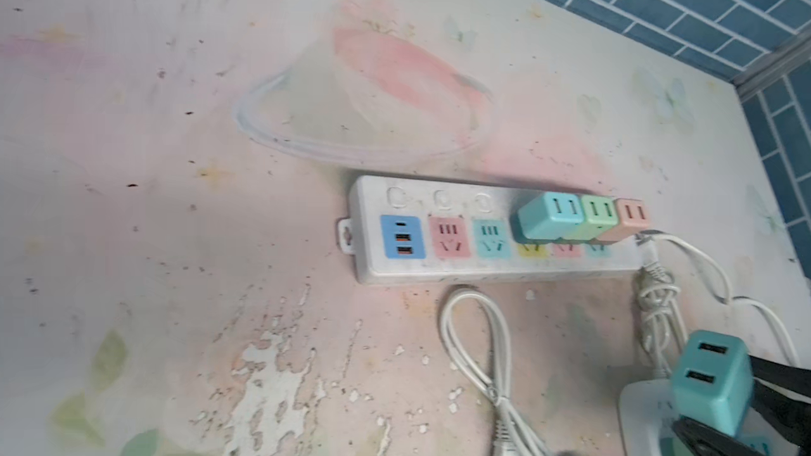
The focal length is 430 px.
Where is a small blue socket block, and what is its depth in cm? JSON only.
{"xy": [710, 379], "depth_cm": 22.6}
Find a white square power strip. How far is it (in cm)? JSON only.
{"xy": [423, 232], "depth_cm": 34.1}
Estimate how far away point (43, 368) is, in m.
0.240
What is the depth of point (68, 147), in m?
0.283
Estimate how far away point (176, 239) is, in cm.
29.2
